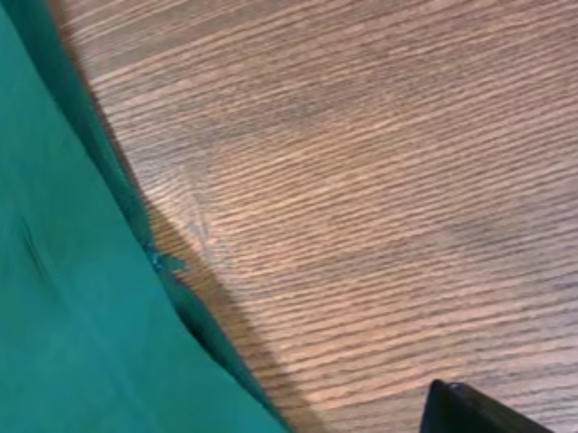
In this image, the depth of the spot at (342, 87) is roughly 21 cm.
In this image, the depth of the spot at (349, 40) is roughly 21 cm.
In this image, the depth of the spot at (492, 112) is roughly 21 cm.
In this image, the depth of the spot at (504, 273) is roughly 21 cm.
